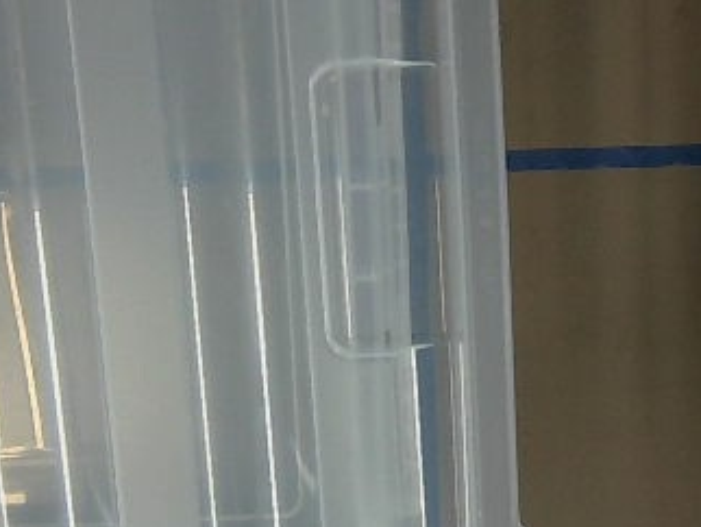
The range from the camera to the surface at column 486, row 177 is 28.9 cm.
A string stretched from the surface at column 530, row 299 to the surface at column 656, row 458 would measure 10.3 cm.
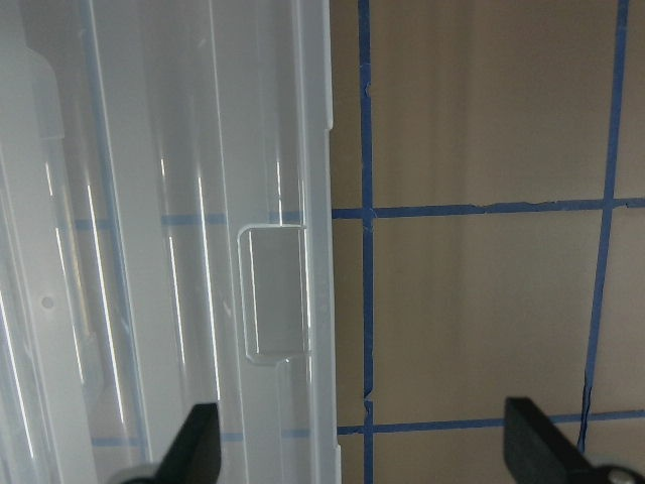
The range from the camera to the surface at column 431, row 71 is 42.6 cm.
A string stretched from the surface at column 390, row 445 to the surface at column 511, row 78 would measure 40.1 cm.
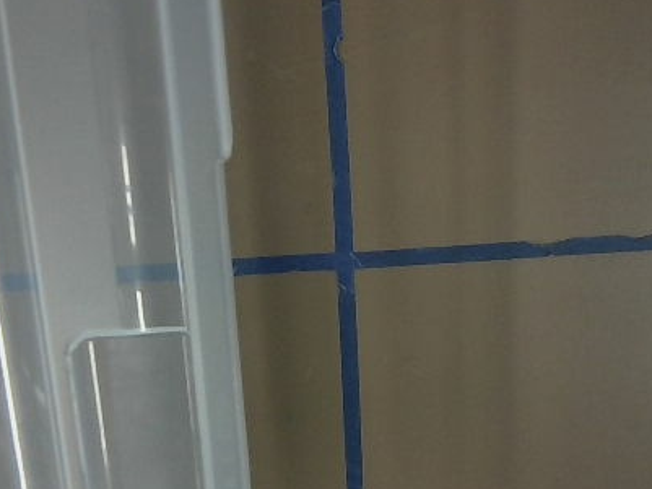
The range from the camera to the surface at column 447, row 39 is 39.7 cm.
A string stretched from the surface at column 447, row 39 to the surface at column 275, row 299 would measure 16.9 cm.
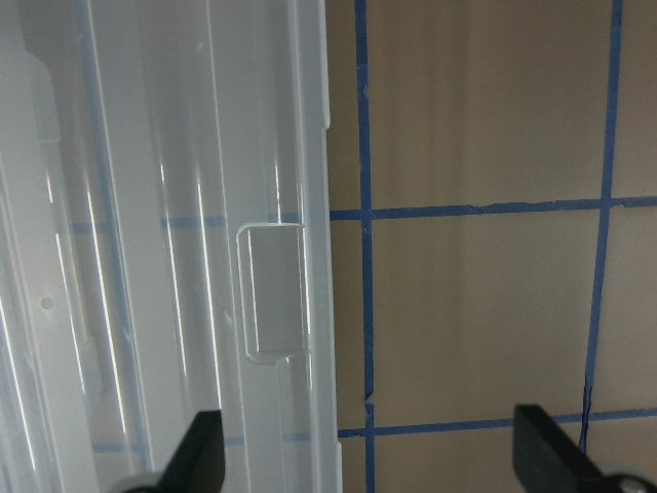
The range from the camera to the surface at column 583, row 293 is 49.4 cm.
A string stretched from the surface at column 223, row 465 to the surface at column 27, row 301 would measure 40.6 cm.
